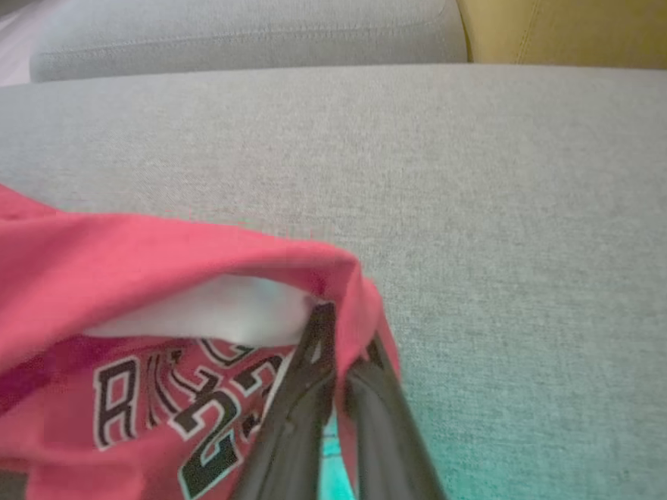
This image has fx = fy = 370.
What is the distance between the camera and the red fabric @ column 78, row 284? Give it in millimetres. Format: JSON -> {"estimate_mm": 80}
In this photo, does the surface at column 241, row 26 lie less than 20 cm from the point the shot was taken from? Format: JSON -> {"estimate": false}
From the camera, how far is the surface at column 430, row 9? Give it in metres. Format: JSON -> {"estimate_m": 0.441}
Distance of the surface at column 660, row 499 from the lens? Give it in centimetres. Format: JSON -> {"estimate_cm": 9.8}
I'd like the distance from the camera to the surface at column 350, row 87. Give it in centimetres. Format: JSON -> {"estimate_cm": 25.5}
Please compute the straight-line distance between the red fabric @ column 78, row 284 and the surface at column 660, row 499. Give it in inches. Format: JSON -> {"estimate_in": 6.5}
